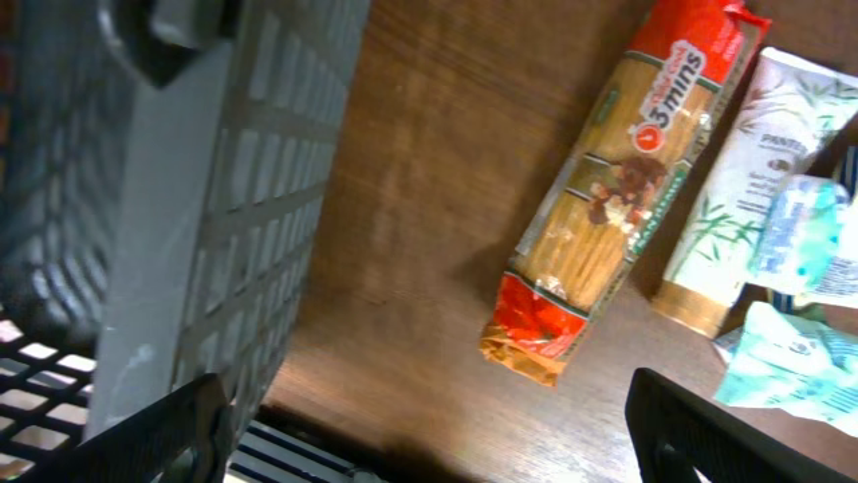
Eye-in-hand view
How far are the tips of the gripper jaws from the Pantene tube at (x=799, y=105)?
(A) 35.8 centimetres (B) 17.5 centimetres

A

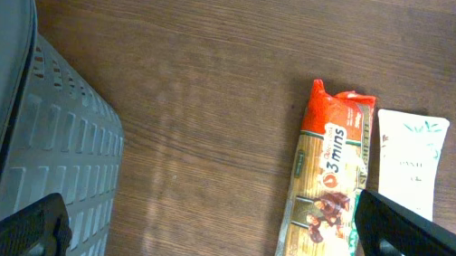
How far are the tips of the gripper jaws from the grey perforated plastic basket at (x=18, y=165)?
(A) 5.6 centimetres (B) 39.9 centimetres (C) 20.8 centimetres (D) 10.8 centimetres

D

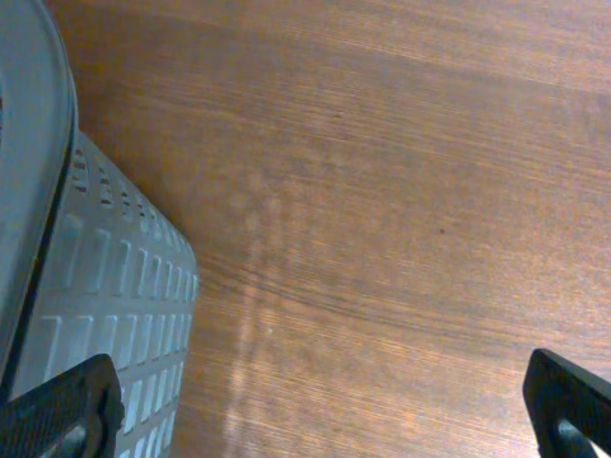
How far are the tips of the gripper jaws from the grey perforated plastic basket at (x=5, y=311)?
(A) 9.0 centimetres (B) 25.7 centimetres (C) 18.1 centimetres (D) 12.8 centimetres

A

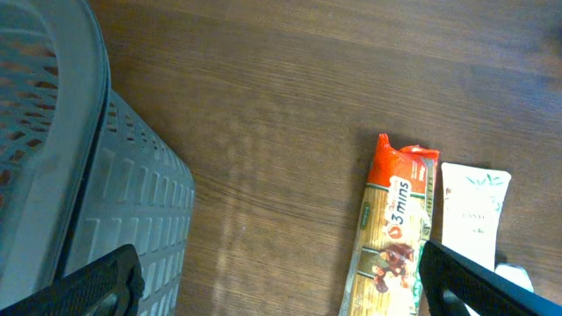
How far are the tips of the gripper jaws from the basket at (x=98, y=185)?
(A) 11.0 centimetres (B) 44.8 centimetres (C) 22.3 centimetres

A

